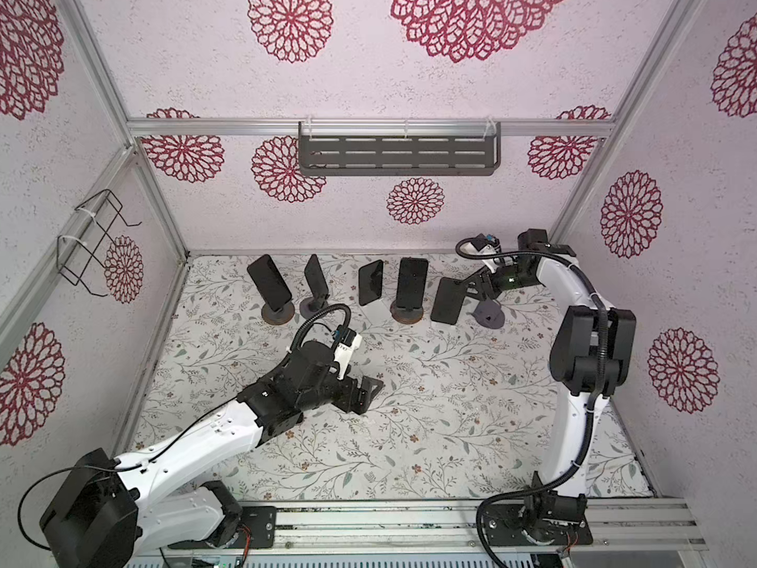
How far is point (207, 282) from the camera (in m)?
1.167
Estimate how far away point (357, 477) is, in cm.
81.9
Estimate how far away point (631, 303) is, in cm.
94.4
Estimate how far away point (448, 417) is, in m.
0.903
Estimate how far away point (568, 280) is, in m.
0.674
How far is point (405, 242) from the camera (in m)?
1.276
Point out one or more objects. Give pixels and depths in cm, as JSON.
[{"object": "white phone stand", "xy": [378, 315], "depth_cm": 108.5}, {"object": "aluminium base rail", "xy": [542, 528], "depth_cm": 69.4}, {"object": "wooden round stand grey plate", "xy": [406, 316], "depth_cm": 108.1}, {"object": "wooden round phone stand", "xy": [272, 317], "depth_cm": 106.2}, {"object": "purple round phone stand", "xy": [309, 307], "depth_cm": 108.9}]
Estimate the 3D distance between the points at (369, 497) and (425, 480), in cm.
12.4
